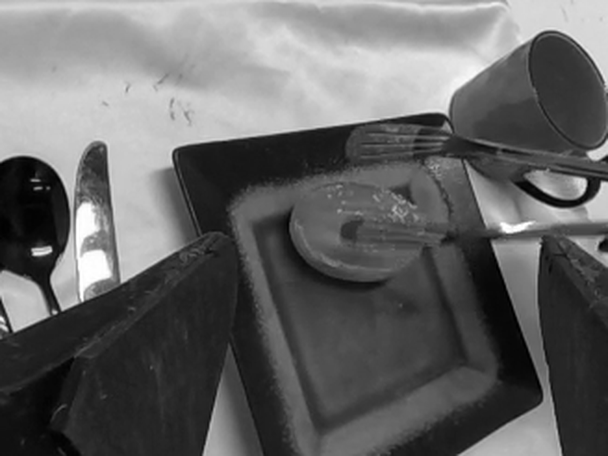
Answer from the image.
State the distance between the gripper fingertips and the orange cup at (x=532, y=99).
34.9 cm

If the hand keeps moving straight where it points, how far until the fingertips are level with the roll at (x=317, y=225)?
14.7 cm

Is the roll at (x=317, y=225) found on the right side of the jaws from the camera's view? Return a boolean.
false

